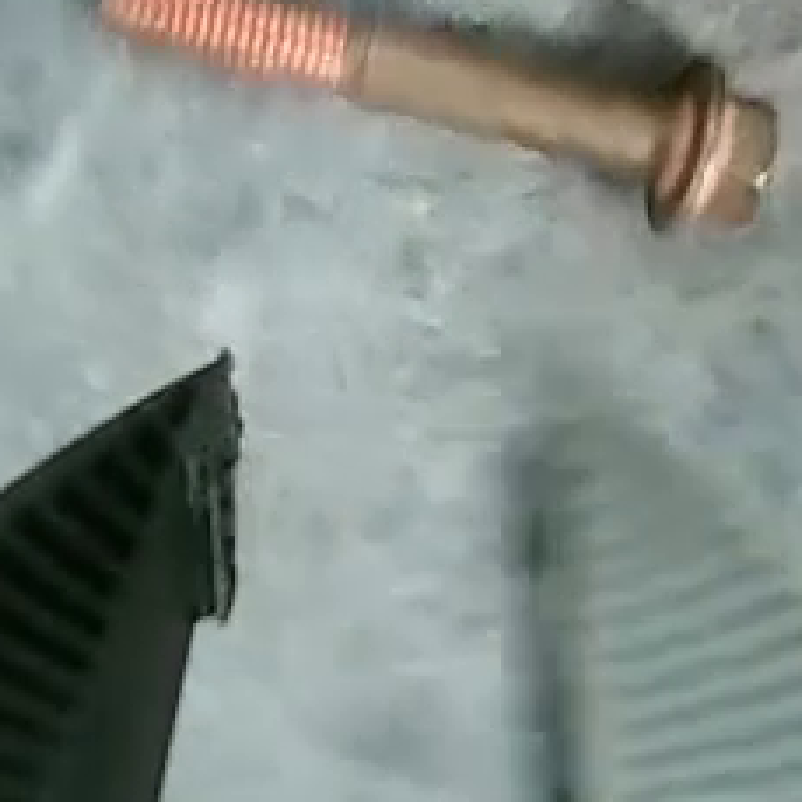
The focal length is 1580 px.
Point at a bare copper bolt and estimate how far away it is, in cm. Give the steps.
Location: (695, 145)
Edges: (147, 44), (770, 159)
Span in the image = sqrt((770 - 147)**2 + (159 - 44)**2) = 634 px
Real span ~ 7.3 cm
Distance = focal length * real span / span in the image = 1580 * 7.3 / 634 = 18.2 cm
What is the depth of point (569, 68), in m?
0.184
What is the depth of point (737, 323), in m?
0.191
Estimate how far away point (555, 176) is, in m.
0.187
